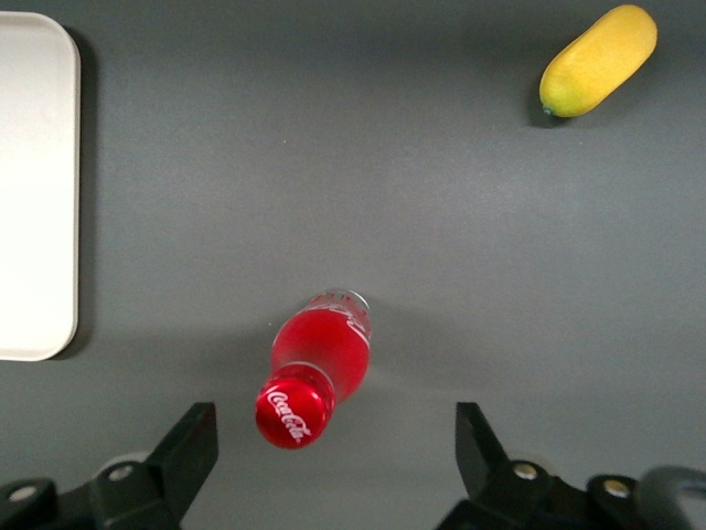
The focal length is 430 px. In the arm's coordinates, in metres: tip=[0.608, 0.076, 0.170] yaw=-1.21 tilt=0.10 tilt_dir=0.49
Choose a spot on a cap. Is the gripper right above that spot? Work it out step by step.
Cap: pixel (295, 403)
Spot straight below the gripper: (331, 411)
Gap right in the image ≈ -0.011 m
Gap up in the image ≈ 0.007 m
Image right, in the arm's axes = (cos(yaw), sin(yaw)) = (cos(-1.21), sin(-1.21)) = (0.353, -0.936)
Image up, in the arm's axes = (-sin(yaw), cos(yaw)) = (0.936, 0.353)
Move = gap right · image right + gap up · image up = -0.011 · (0.353, -0.936) + 0.007 · (0.936, 0.353) = (0.003, 0.013) m
Goal = tip + move = (0.608, 0.076) + (0.003, 0.013) = (0.611, 0.089) m
Distance to move = √(0.003² + 0.013²) = 0.013 m
Lined up (within 0.02 m)? 0.013 < 0.02, so yes
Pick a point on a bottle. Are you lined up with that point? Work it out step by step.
Bottle: pixel (322, 345)
Spot straight below the gripper: (331, 411)
Gap right in the image ≈ -0.006 m
Gap up in the image ≈ 0.017 m
Image right, in the arm's axes = (cos(yaw), sin(yaw)) = (cos(-1.21), sin(-1.21)) = (0.353, -0.936)
Image up, in the arm's axes = (-sin(yaw), cos(yaw)) = (0.936, 0.353)
Move = gap right · image right + gap up · image up = -0.006 · (0.353, -0.936) + 0.017 · (0.936, 0.353) = (0.014, 0.012) m
Goal = tip + move = (0.608, 0.076) + (0.014, 0.012) = (0.622, 0.088) m
Distance to move = √(0.014² + 0.012²) = 0.018 m
Lined up (within 0.02 m)? 0.018 < 0.02, so yes
